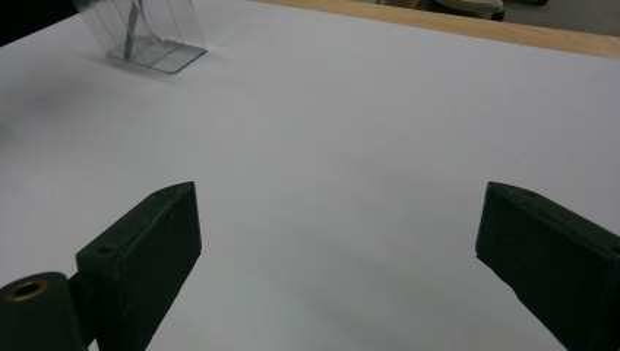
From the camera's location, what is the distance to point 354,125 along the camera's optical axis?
26.6 cm

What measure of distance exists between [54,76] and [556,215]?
0.47 metres

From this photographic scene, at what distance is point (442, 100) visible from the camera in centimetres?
27.8

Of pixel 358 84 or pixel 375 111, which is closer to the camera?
pixel 375 111

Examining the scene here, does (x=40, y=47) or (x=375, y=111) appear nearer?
(x=375, y=111)

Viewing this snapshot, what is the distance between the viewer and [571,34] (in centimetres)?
36.6

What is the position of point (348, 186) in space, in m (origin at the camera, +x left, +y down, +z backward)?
(-0.028, 0.007, -0.223)

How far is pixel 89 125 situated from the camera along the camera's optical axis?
11.75 inches

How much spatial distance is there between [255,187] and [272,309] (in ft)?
0.29

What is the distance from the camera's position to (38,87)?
0.35 m

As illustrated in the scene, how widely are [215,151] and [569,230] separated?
0.23m

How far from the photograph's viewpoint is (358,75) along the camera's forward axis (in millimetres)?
314

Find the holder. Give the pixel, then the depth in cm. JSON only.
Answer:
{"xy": [151, 32], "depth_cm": 31.3}

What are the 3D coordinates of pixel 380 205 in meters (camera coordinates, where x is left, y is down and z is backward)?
(-0.048, 0.020, -0.211)

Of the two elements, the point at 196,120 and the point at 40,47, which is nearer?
the point at 196,120

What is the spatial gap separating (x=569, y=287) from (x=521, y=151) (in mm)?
196

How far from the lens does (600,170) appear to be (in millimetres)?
215

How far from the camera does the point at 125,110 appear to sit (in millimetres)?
309
